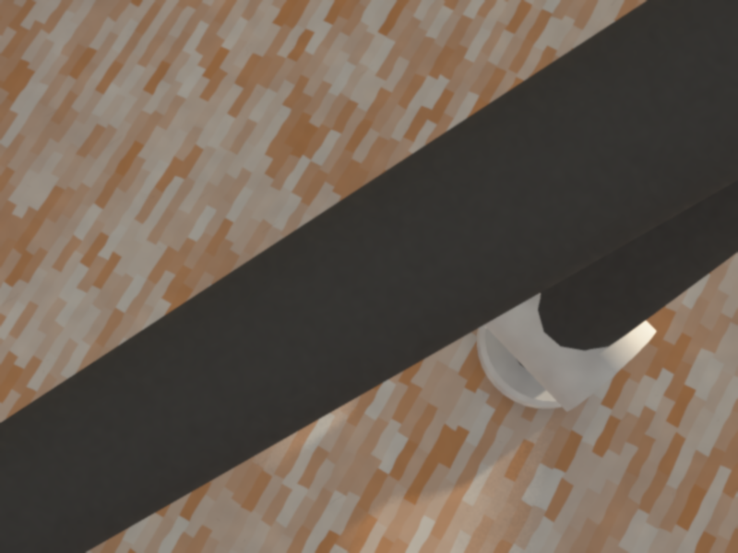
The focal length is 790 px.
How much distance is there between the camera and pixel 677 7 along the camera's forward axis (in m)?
0.219

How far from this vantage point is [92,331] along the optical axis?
2.143 ft

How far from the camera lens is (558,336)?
48.7 cm

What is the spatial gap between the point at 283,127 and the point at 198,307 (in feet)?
1.432

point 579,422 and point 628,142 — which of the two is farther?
point 579,422

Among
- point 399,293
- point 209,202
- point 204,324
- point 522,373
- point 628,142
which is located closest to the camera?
point 628,142

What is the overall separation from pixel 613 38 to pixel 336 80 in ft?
1.575

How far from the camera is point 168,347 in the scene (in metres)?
0.264

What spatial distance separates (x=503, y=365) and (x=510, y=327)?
8.8cm

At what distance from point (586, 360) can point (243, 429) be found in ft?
0.938

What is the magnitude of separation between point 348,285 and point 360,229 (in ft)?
0.058

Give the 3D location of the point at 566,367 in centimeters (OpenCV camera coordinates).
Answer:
(12.4, 5.7, 49.3)

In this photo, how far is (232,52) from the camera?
69.8 centimetres

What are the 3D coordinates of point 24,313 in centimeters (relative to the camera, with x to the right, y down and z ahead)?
(-28.8, 3.1, 66.1)

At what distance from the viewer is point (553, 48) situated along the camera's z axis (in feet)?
2.225

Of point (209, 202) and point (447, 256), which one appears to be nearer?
point (447, 256)

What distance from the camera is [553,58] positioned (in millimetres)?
676

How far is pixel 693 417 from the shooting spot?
1.988 feet

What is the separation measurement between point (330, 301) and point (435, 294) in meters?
0.032

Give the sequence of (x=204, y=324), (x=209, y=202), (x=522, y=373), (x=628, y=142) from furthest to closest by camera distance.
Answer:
(x=209, y=202) → (x=522, y=373) → (x=204, y=324) → (x=628, y=142)

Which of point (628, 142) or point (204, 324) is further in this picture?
point (204, 324)

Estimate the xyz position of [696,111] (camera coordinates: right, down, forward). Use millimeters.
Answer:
(89, -45, 214)

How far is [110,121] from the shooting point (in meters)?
0.692
